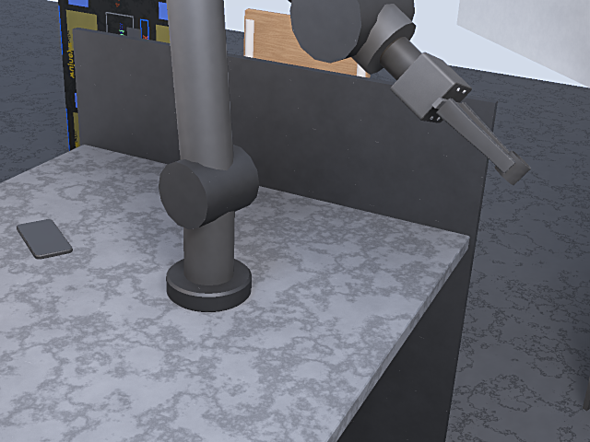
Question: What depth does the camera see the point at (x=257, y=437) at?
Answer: 1.11 metres

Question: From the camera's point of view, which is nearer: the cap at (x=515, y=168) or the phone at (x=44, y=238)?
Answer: the cap

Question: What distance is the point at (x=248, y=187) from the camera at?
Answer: 1.34 metres

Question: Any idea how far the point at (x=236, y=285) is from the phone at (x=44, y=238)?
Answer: 0.41 metres

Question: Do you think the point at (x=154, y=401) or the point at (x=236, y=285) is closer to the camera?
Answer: the point at (x=154, y=401)

